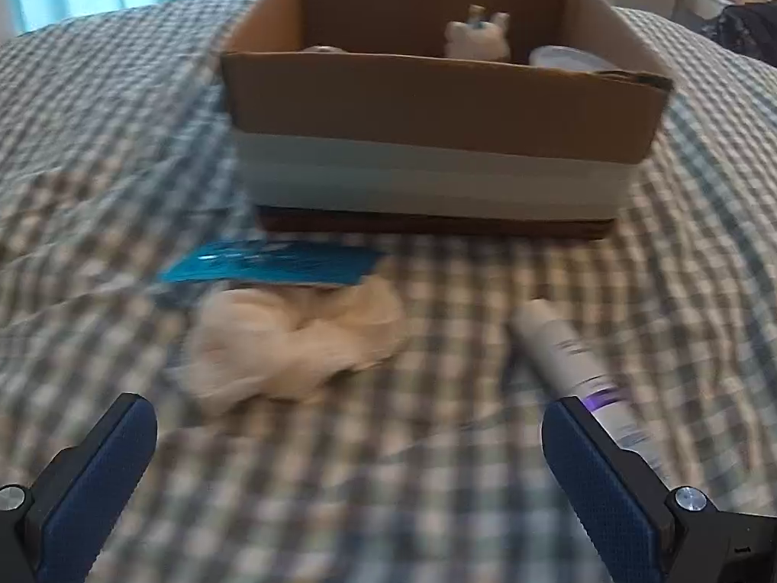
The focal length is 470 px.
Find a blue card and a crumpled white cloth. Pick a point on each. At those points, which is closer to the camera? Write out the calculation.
Blue card: at (268, 266), depth ≈ 20.1 cm
Crumpled white cloth: at (291, 339), depth ≈ 17.8 cm
Compare the depths: 17.8 < 20.1
Answer: crumpled white cloth
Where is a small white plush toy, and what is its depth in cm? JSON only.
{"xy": [478, 37], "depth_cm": 29.0}
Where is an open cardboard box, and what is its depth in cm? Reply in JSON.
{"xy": [443, 110], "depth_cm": 19.1}
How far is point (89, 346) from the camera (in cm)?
18.0
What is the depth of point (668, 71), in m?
0.171
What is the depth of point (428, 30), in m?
0.334
